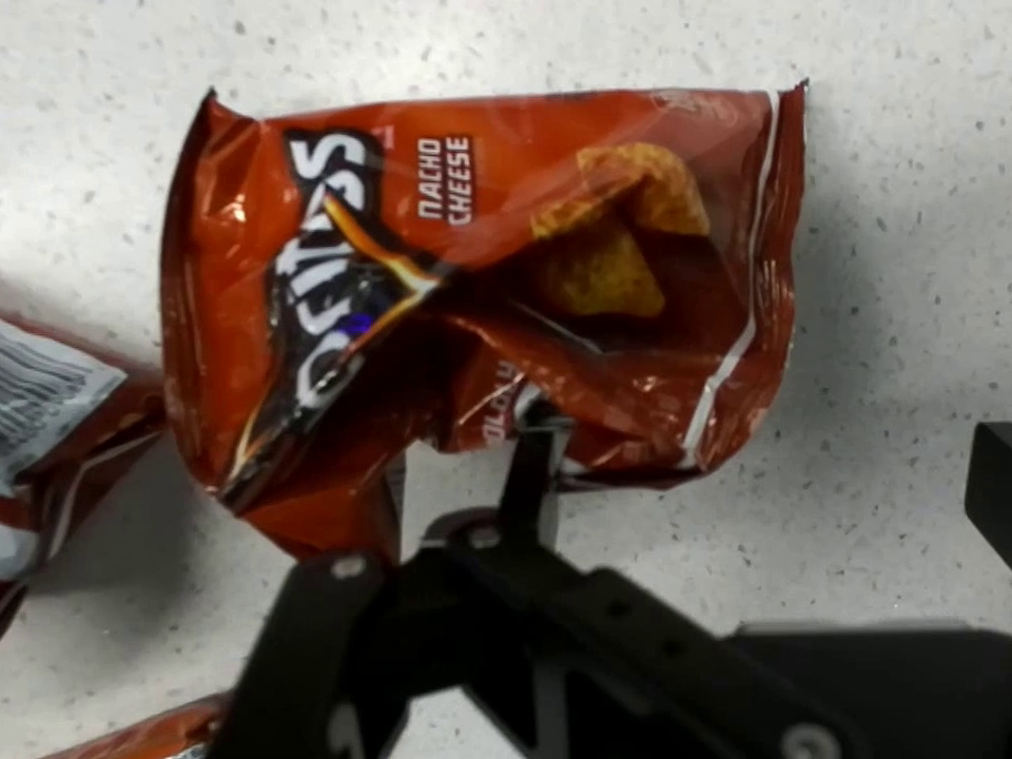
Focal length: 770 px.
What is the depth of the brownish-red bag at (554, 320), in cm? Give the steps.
Real size ≈ 12.3 cm
Endpoints: (163, 327), (792, 316)
Size in pixels = √((792 − 163)² + (327 − 316)²) = 629 px
Depth = focal length × real size / size in pixels = 770 × 12.3 / 629 = 15.1 cm
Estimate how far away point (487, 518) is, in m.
0.121
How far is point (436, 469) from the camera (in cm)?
21.4
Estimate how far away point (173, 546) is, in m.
0.216
